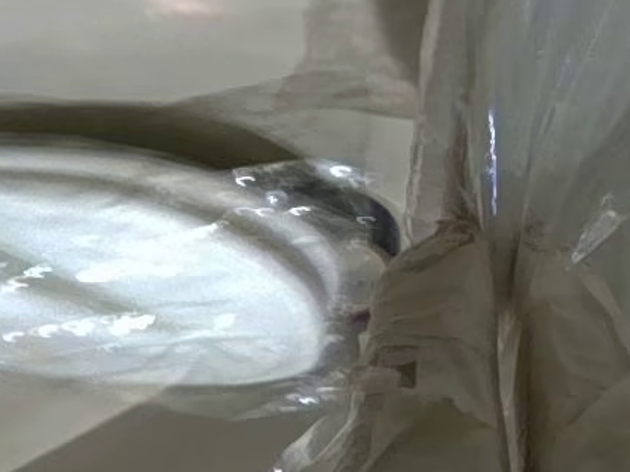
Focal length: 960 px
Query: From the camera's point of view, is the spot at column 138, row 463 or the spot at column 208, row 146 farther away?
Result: the spot at column 138, row 463
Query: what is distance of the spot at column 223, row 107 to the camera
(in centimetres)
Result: 29.0 centimeters
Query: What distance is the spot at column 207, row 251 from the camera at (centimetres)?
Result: 29.5 centimeters
